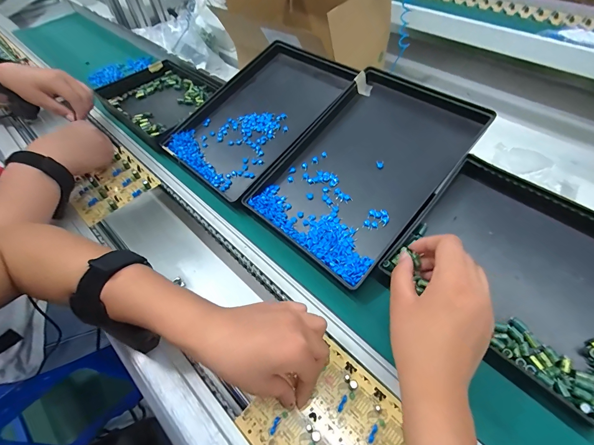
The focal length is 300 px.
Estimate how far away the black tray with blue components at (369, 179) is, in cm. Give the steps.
Edge pixels: (435, 90), (301, 250)
Real size ≈ 27.5 cm
Apparent size = sqrt((435 - 301)^2 + (250 - 90)^2) = 209 px
Distance = focal length * real size / apparent size = 300 * 27.5 / 209 = 39.5 cm
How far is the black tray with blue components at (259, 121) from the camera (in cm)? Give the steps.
Edge pixels: (316, 56), (197, 177)
Real size ≈ 27.3 cm
Apparent size = sqrt((316 - 197)^2 + (177 - 56)^2) = 170 px
Distance = focal length * real size / apparent size = 300 * 27.3 / 170 = 48.2 cm
